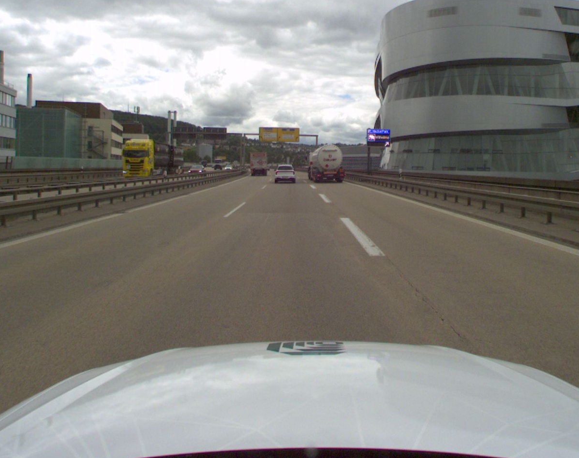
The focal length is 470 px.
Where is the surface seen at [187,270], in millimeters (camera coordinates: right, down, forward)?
(-1479, 576, 7000)

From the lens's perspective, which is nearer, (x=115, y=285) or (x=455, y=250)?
(x=115, y=285)

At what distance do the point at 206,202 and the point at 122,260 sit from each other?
11804 mm

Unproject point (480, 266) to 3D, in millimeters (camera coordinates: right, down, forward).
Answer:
(2852, 525, 7041)

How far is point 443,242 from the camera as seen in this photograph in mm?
9063

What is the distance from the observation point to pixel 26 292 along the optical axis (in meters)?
5.95

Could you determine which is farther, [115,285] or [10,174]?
[10,174]

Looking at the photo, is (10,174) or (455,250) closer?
(455,250)

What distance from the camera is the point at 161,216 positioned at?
48.0 ft

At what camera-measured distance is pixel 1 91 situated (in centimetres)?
7527

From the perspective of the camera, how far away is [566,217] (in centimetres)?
1196

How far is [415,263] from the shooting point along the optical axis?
23.8 feet

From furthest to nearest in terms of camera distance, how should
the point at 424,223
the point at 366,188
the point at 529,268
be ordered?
the point at 366,188 → the point at 424,223 → the point at 529,268

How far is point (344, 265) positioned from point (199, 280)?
7.20ft

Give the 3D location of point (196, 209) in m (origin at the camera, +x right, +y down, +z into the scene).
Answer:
(-3.26, -0.72, 16.66)

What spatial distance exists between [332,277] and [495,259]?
2.84m

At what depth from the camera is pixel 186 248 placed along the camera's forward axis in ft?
29.3

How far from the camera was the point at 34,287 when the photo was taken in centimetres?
623

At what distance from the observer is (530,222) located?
37.2ft

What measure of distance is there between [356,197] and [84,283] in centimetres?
1655

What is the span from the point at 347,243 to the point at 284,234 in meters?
1.80

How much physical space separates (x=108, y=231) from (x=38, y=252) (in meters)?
2.56

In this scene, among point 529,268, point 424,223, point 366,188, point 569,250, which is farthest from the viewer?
point 366,188
